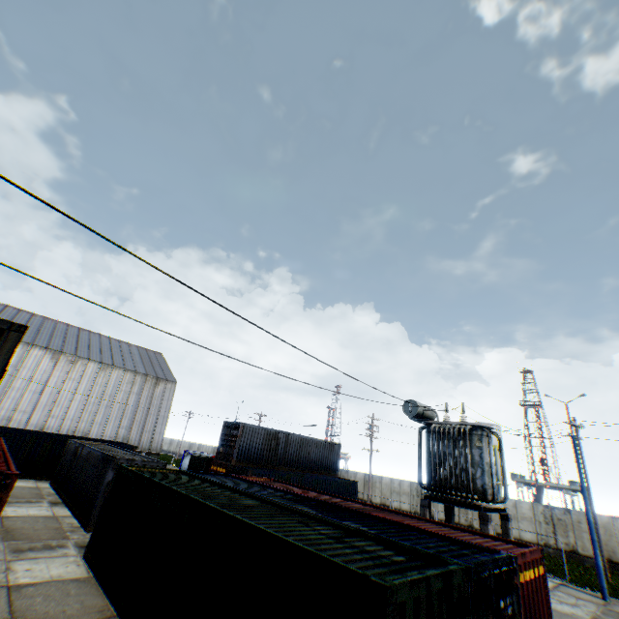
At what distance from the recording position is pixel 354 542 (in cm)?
640

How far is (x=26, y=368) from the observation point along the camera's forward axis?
34.2 metres

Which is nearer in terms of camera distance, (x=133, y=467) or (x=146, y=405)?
(x=133, y=467)

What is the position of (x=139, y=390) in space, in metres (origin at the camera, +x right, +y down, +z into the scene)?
(-22.88, 10.89, 41.72)

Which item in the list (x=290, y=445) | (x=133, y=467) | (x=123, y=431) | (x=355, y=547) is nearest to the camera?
(x=355, y=547)

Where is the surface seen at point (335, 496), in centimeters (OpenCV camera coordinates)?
(113, 822, 1359)

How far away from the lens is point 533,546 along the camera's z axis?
8344 mm

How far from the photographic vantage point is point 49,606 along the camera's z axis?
783 cm

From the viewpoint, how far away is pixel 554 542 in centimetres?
2416

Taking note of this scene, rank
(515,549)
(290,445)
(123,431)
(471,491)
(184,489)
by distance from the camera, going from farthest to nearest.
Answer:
(123,431), (290,445), (471,491), (184,489), (515,549)

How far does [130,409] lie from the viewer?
39.9 metres

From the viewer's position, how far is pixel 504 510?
39.6 ft

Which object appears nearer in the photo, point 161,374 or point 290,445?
point 290,445

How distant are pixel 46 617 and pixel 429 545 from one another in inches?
364

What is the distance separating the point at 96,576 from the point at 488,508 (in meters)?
13.2

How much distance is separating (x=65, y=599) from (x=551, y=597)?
20.1m

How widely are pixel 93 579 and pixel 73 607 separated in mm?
1803

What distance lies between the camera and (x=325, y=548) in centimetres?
555

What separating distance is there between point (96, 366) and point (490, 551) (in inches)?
1761

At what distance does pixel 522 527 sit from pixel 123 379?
150 feet

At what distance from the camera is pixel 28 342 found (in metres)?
35.3

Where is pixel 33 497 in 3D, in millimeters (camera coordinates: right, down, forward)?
(-15808, 10770, 17719)

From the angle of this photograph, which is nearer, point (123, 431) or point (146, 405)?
point (123, 431)
